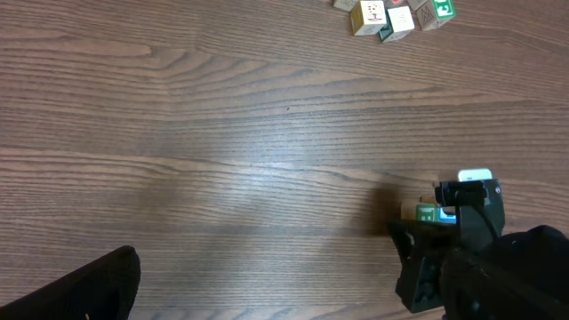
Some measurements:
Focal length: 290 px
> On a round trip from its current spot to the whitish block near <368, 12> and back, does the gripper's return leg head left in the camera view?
yes
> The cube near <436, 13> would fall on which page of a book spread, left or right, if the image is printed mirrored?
left
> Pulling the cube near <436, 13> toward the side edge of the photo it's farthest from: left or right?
left
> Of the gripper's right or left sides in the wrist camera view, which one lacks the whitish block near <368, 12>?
left
